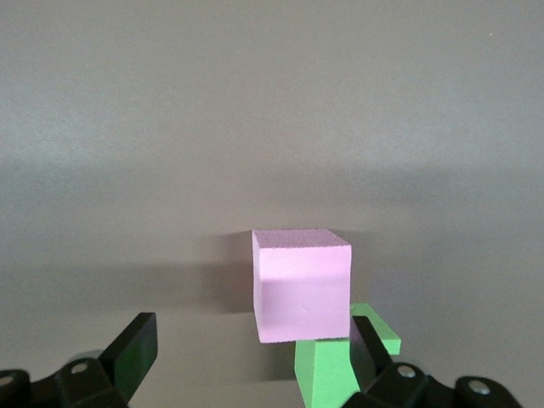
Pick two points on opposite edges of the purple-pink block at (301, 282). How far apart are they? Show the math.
Real span: about 7.6 cm
Edges: (301, 230), (303, 339)
Span in the image = sqrt((303 - 301)^2 + (339 - 230)^2) = 109 px
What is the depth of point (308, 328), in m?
0.210
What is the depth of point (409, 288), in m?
0.280
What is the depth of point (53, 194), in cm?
23.5
